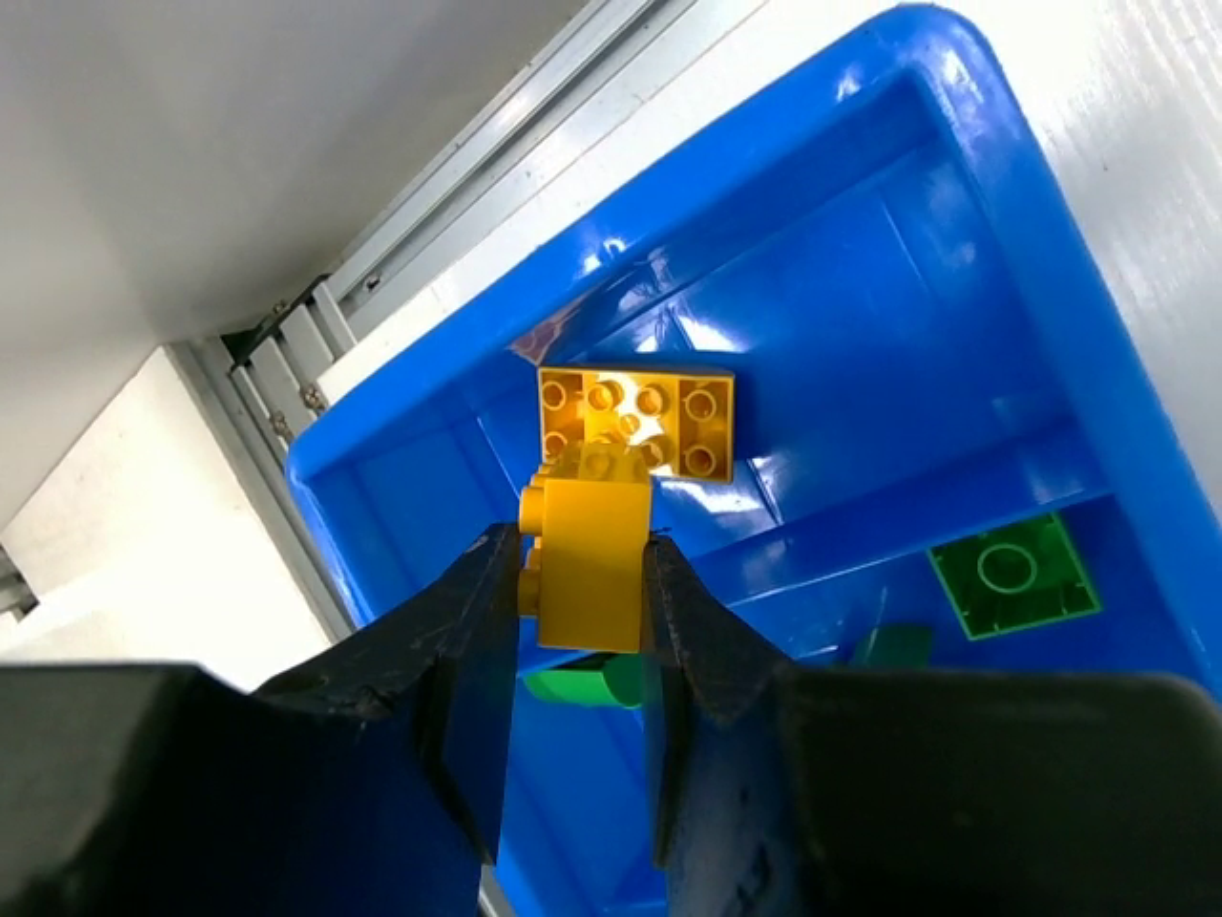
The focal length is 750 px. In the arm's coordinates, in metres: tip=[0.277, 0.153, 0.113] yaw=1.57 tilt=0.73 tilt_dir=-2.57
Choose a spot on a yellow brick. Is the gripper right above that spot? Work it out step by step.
Yellow brick: at (592, 520)
Where the gripper would land: (580, 549)
Error right in the image: about 0.008 m
Error up in the image: about 0.011 m
Image right, in the arm's axes = (cos(yaw), sin(yaw)) = (cos(1.57), sin(1.57)) = (0.001, 1.000)
Image up, in the arm's axes = (-sin(yaw), cos(yaw)) = (-1.000, 0.001)
Move = error right * image right + error up * image up = 0.008 * (0.001, 1.000) + 0.011 * (-1.000, 0.001) = (-0.011, 0.008) m
Target = tip + move = (0.277, 0.153) + (-0.011, 0.008) = (0.266, 0.161) m
Distance to move = sqrt((-0.011)^2 + 0.008^2) = 0.014 m
Lined up (within 0.02 m)? 0.014 < 0.02, so yes
